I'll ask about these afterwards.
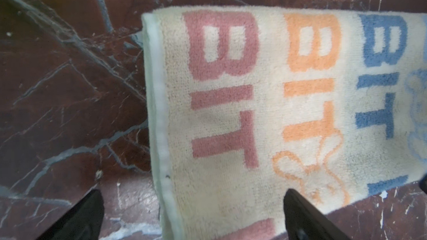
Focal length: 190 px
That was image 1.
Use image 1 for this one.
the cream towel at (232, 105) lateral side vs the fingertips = right
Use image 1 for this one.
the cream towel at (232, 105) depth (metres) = 0.116
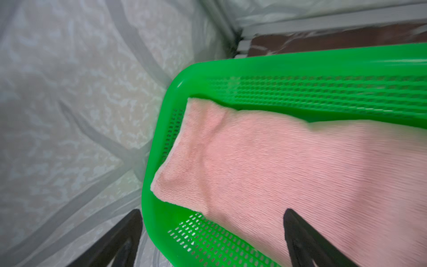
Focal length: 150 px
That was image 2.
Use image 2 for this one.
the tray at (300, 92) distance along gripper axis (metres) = 0.125
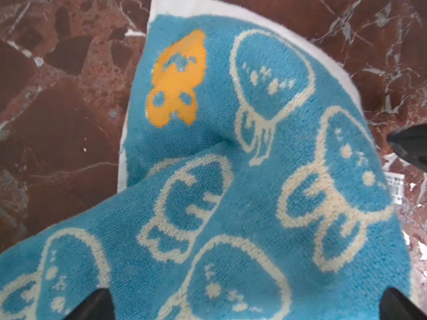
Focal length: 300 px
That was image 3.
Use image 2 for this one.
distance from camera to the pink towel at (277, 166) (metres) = 0.205
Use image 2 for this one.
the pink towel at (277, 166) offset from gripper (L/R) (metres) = right: 0.090
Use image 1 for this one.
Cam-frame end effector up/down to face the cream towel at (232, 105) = up
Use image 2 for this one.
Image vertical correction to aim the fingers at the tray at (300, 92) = up
